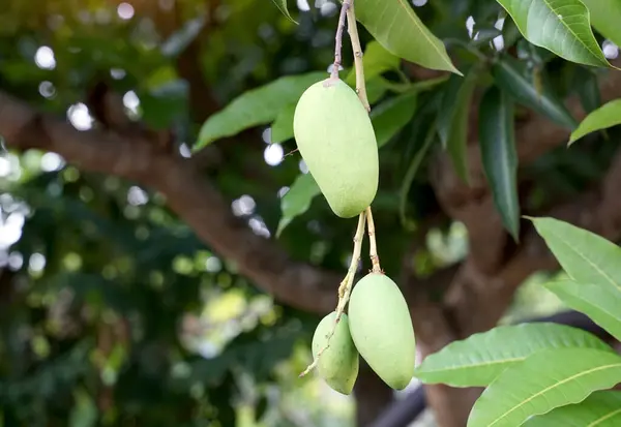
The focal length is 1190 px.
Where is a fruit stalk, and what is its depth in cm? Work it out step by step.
Position in the image: (345, 288)
Edges: (303, 375), (365, 216)
Span in pixels = √((365 − 303)² + (375 − 216)²) = 171 px
Real span ≈ 14.0 cm
Depth = focal length × real span ÷ span in pixels = 1190 × 14.0 ÷ 171 = 97.4 cm
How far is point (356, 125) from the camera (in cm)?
90.8
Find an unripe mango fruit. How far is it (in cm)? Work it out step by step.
Position in the image: (337, 146)
Edges: (320, 82), (357, 214)
Span in pixels = √((357 − 320)² + (214 − 82)²) = 137 px
Real span ≈ 10.5 cm
Depth = focal length × real span ÷ span in pixels = 1190 × 10.5 ÷ 137 = 91.2 cm
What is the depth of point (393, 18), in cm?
106.6
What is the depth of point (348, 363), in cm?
99.2
